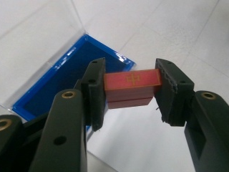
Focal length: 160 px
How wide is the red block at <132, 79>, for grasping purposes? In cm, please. 3.4
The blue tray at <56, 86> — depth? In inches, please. 7.2
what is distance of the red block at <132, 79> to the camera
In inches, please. 3.9
